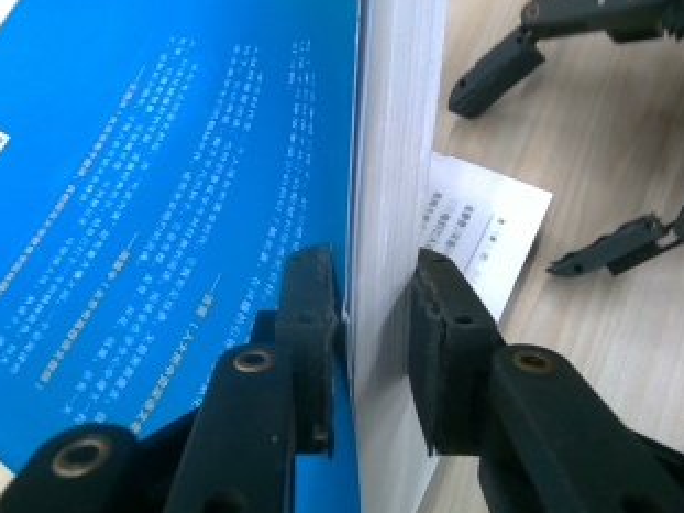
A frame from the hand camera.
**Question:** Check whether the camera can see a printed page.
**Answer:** Yes

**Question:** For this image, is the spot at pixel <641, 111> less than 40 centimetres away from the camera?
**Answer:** Yes

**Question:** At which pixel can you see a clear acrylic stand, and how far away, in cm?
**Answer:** I don't see a clear acrylic stand.

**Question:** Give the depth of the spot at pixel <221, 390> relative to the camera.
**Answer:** Estimated at 6.3 centimetres.

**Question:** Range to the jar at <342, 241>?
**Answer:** I can't spot any jar.

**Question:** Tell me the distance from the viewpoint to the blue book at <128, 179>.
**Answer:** Approximately 21.2 centimetres.

